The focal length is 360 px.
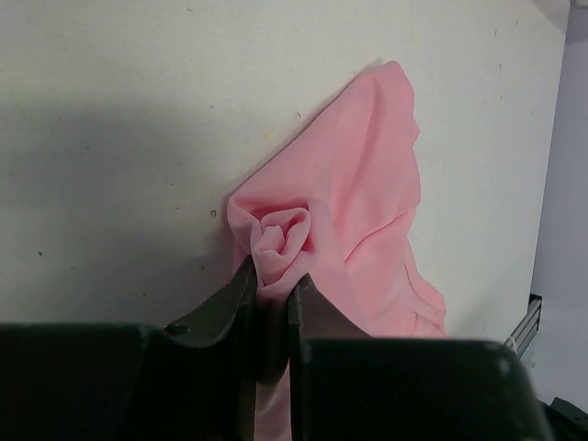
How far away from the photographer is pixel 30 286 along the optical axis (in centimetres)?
10.8

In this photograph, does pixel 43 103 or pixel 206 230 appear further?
pixel 206 230

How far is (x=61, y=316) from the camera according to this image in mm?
115

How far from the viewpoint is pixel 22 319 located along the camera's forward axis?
10.8 centimetres

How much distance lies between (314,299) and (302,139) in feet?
0.312

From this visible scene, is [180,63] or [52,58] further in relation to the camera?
[180,63]

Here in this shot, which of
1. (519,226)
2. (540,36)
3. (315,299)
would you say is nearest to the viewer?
(315,299)

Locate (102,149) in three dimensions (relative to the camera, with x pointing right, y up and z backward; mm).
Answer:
(-62, 24, -116)

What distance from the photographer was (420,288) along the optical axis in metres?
0.280

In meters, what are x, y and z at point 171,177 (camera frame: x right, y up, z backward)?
(-0.045, 0.017, -0.134)

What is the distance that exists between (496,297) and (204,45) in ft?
1.573

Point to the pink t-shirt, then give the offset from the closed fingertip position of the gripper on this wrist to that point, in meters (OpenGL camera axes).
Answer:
(367, 184), offset (0.048, 0.039, -0.051)

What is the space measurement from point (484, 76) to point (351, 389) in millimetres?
374

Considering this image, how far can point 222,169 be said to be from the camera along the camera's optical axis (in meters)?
0.149

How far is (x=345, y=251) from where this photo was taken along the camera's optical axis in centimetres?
19.8

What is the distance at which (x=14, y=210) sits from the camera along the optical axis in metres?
0.102

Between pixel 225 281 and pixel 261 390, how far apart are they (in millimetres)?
55

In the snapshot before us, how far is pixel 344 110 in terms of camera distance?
0.608 feet
